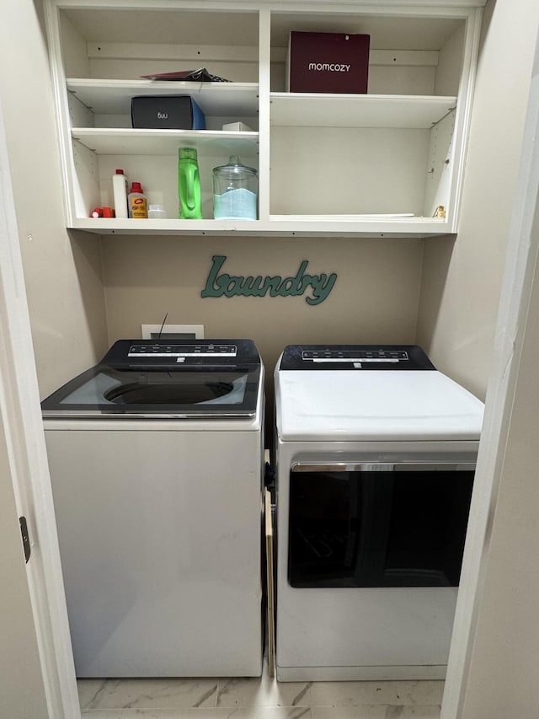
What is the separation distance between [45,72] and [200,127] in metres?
0.53

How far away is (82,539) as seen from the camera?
4.12 ft

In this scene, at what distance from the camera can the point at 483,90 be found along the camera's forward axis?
1368 millimetres

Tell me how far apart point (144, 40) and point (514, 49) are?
1345 mm

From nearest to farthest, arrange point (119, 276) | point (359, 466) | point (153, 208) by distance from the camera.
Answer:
point (359, 466)
point (153, 208)
point (119, 276)

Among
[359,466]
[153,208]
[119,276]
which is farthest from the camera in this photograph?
[119,276]

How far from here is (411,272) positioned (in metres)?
1.94

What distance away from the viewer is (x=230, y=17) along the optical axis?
1436 millimetres

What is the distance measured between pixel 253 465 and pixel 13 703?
70 cm

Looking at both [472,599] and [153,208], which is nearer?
[472,599]

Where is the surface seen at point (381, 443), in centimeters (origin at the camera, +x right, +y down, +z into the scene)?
(32, 24, 118)

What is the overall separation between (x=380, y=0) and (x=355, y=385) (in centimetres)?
130

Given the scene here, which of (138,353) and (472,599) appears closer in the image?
(472,599)

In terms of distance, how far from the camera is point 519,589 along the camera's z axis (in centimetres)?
61

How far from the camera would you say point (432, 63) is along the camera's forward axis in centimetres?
168

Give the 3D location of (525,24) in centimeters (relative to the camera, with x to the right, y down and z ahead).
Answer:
(72, -94, 114)

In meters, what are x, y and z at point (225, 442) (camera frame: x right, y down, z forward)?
(-0.13, 0.24, 1.19)

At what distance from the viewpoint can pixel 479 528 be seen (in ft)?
2.10

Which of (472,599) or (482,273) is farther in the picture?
(482,273)

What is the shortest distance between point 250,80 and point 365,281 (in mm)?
992

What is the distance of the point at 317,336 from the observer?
201 cm

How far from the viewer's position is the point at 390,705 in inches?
55.0

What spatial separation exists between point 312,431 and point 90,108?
156cm
